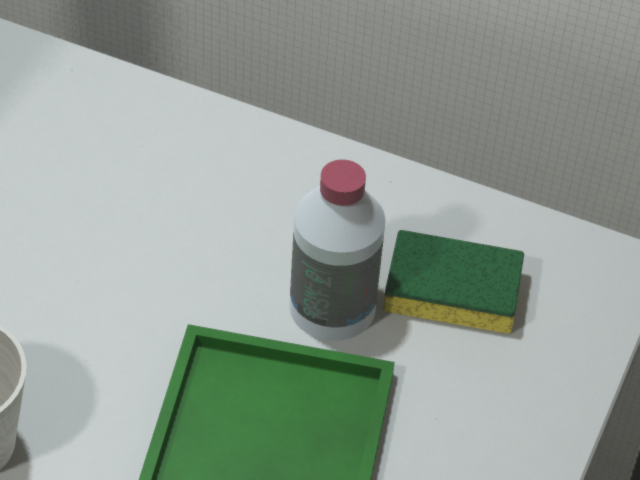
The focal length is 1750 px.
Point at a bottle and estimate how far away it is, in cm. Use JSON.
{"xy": [336, 255], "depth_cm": 116.4}
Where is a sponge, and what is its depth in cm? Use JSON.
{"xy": [454, 281], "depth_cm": 124.0}
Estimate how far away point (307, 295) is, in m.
1.205
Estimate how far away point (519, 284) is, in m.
1.242
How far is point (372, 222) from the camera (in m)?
1.167
